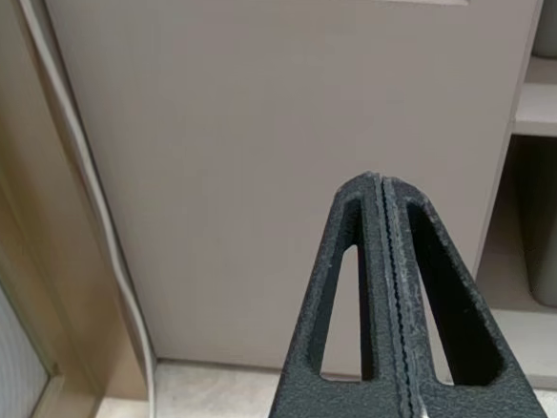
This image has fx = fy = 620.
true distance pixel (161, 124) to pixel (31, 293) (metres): 0.263
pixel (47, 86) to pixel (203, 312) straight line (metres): 0.379
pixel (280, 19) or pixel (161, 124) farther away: pixel (161, 124)
